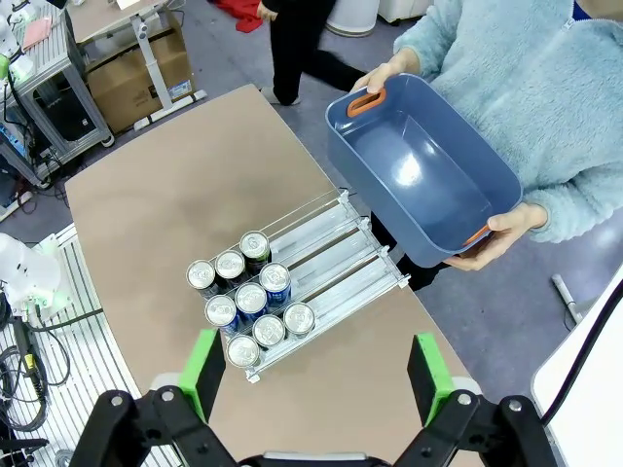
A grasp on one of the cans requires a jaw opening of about 51 mm.
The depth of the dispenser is 749 mm.
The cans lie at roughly 558 mm from the camera.
